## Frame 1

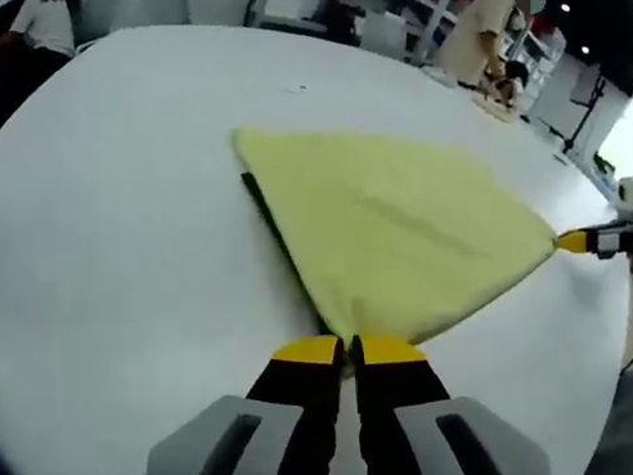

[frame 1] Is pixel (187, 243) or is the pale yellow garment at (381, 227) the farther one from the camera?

pale yellow garment at (381, 227)

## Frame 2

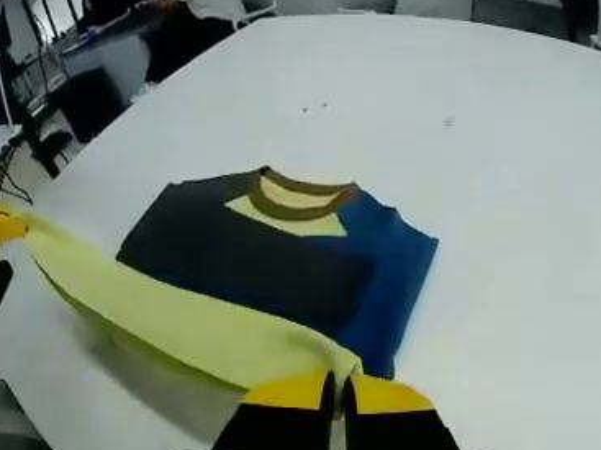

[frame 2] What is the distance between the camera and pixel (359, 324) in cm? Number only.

28.3

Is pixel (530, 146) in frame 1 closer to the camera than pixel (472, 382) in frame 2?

nope

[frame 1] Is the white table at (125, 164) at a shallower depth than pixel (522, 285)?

yep

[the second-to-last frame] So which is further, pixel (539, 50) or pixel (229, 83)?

pixel (539, 50)

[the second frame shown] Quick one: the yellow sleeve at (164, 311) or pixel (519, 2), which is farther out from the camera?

pixel (519, 2)

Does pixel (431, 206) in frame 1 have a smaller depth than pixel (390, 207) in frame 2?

yep

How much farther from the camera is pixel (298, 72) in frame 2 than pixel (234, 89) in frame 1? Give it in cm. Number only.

33.8

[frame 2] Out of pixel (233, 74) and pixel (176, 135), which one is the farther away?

pixel (233, 74)

